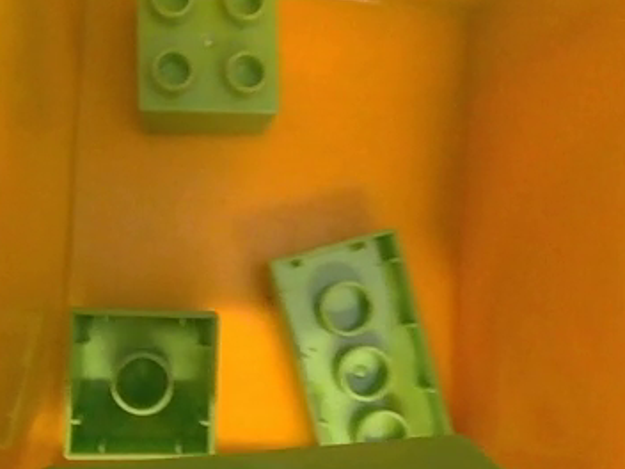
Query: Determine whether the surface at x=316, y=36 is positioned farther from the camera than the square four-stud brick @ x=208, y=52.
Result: yes
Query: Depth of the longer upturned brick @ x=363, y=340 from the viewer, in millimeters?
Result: 166
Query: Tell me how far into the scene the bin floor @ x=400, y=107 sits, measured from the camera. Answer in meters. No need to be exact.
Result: 0.18
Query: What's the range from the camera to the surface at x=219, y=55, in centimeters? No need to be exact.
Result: 16
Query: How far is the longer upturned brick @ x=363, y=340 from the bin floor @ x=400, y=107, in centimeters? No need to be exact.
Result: 6
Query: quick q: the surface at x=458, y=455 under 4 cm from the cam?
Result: no
